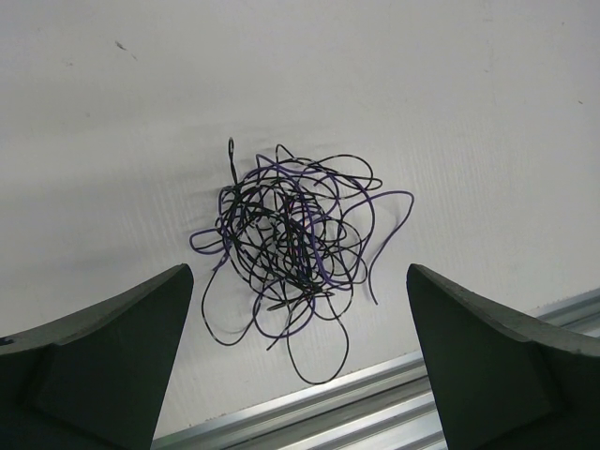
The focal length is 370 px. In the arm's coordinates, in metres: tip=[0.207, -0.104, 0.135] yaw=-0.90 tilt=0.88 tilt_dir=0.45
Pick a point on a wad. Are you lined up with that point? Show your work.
Wad: at (291, 230)
Where the gripper would land if it went straight down: (258, 249)
Gap right in the picture ≈ 0.021 m
Gap up in the picture ≈ 0.013 m
Picture right, in the arm's axes = (cos(yaw), sin(yaw)) = (cos(-0.90), sin(-0.90)) = (0.622, -0.783)
Picture up, in the arm's axes = (-sin(yaw), cos(yaw)) = (0.783, 0.622)
Move = gap right × picture right + gap up × picture up = 0.021 × (0.622, -0.783) + 0.013 × (0.783, 0.622) = (0.023, -0.008) m
Target = tip + move = (0.207, -0.104) + (0.023, -0.008) = (0.230, -0.112) m
Length of the move = √(0.023² + (-0.008)²) = 0.024 m
Lined up (within 0.02 m)? 0.024 ≥ 0.02, so no
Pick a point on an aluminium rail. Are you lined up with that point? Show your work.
Aluminium rail: at (375, 394)
Where the gripper would land if it went straight down: (258, 249)
Gap right in the picture ≈ 0.097 m
Gap up in the picture ≈ -0.124 m
Picture right, in the arm's axes = (cos(yaw), sin(yaw)) = (cos(-0.90), sin(-0.90)) = (0.622, -0.783)
Picture up, in the arm's axes = (-sin(yaw), cos(yaw)) = (0.783, 0.622)
Move = gap right × picture right + gap up × picture up = 0.097 × (0.622, -0.783) + (-0.124) × (0.783, 0.622) = (-0.037, -0.153) m
Target = tip + move = (0.207, -0.104) + (-0.037, -0.153) = (0.170, -0.257) m
Length of the move = √((-0.037)² + (-0.153)²) = 0.157 m
Lined up (within 0.02 m)? 0.157 ≥ 0.02, so no
